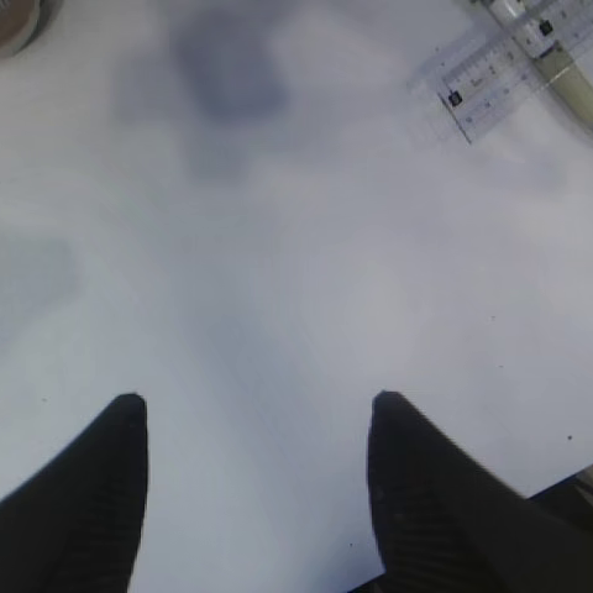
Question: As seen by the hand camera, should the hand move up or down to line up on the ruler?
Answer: up

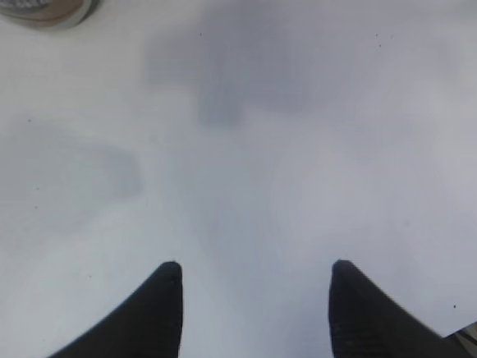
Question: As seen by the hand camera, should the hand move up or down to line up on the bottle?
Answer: up

